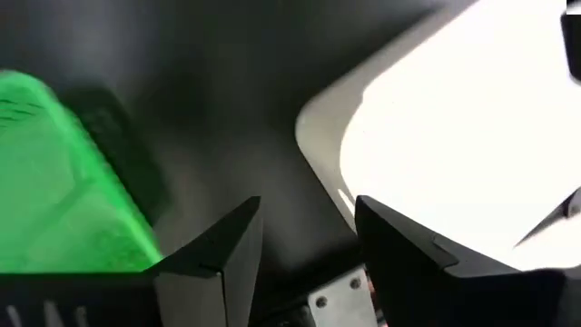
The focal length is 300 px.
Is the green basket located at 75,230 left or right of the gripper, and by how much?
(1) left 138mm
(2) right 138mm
(1) left 138mm
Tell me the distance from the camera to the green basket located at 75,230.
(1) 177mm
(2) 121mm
(1) 177mm
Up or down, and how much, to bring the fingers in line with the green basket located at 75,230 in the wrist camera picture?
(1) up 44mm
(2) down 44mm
(2) down 44mm
